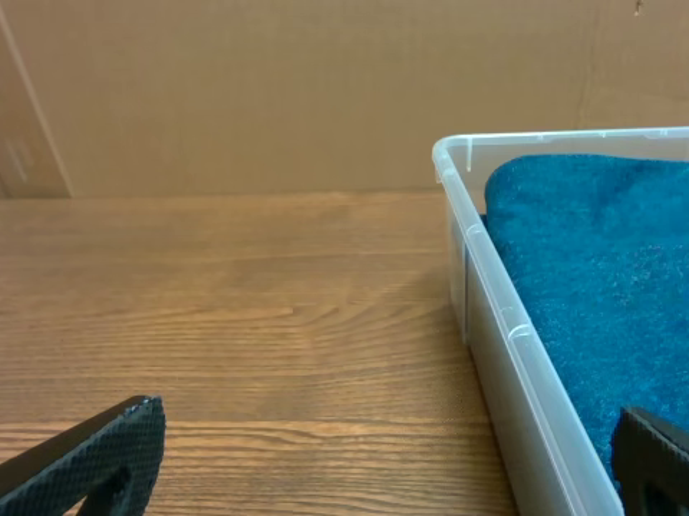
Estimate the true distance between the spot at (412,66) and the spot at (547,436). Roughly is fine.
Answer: About 0.49 meters, straight-line.
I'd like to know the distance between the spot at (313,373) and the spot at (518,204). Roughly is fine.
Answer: Roughly 0.19 meters.
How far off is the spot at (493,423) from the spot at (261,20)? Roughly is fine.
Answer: They're about 0.48 meters apart.
